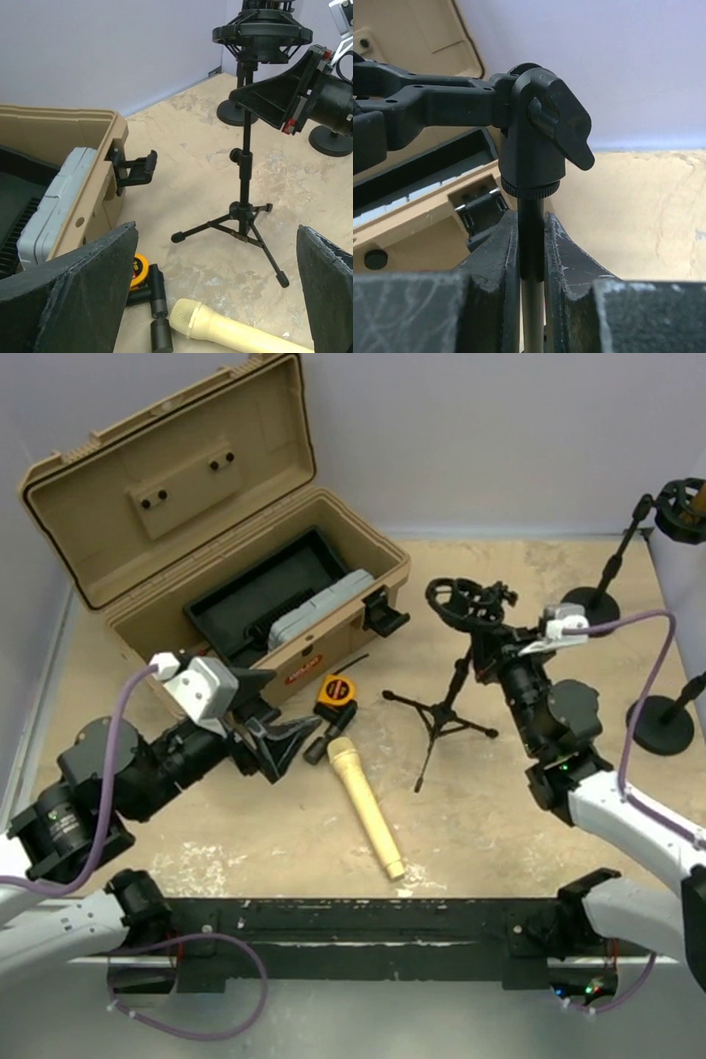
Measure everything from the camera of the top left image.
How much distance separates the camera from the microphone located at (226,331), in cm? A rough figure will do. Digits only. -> 40
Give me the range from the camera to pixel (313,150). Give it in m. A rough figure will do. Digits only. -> 0.70
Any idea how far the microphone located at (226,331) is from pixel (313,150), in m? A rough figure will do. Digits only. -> 0.48
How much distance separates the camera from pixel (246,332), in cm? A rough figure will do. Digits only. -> 40
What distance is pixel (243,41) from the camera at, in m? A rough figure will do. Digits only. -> 0.31
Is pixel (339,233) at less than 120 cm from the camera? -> Yes.
